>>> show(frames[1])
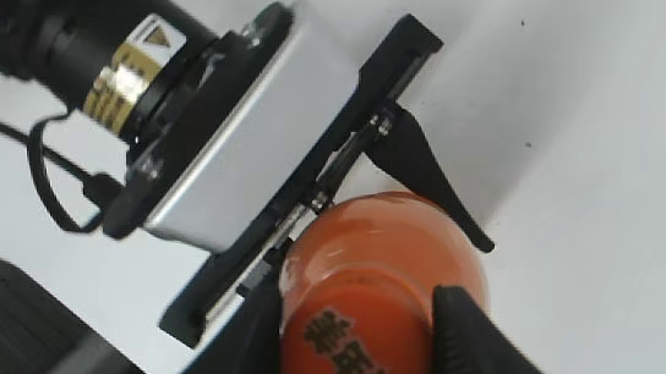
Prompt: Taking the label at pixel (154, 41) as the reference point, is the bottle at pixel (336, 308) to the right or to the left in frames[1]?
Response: right

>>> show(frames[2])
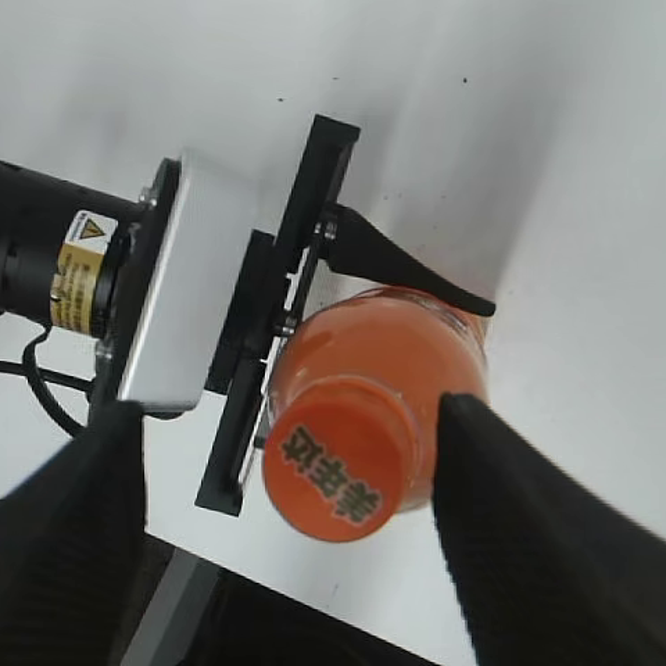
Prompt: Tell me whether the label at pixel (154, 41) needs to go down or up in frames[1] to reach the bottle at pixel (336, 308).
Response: down

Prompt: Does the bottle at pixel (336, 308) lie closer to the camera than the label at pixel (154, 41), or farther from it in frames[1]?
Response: closer

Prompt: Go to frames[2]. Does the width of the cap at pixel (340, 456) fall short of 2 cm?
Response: no

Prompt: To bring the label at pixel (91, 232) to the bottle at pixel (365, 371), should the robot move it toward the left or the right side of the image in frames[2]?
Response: right

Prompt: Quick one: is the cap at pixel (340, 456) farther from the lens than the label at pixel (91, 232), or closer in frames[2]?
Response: closer

